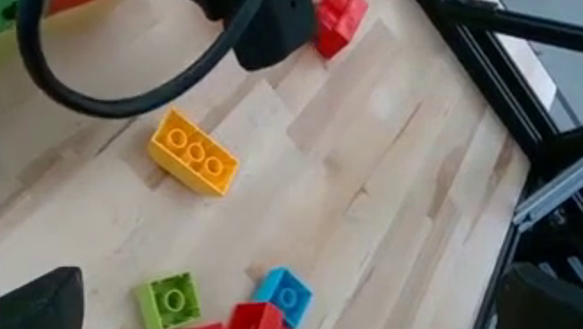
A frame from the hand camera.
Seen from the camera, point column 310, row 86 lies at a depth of 523 mm.
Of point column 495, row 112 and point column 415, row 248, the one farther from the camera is point column 495, row 112.
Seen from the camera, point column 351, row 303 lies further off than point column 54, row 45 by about 105 mm.
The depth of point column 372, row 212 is 526 mm.
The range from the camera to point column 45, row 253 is 325 mm.
